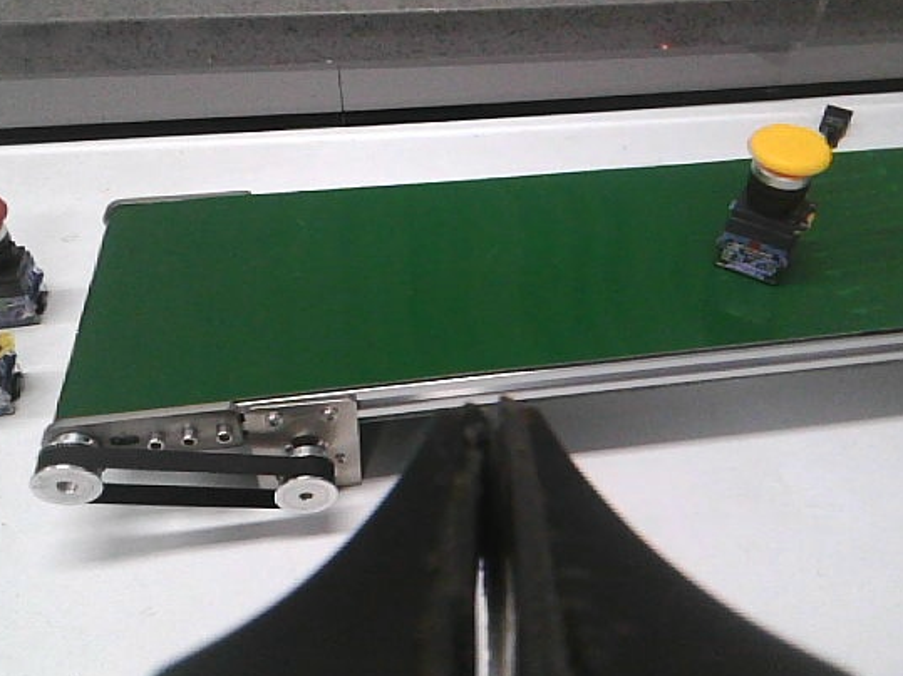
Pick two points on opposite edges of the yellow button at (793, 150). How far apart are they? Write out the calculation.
Real size ~ 3.7 cm
Edge pixels: (749, 142), (829, 158)
Apparent size = sqrt((829 - 749)**2 + (158 - 142)**2) = 82 px
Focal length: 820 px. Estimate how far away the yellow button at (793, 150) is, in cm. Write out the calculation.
Distance from the camera = focal length * real size / apparent size = 820 * 3.7 / 82 = 37.0 cm
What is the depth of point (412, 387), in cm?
37.4
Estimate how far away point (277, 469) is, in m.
0.36
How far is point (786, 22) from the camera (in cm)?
63.9
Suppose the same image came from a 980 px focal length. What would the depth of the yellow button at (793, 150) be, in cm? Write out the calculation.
Distance from the camera = focal length * real size / apparent size = 980 * 3.7 / 82 = 44.2 cm
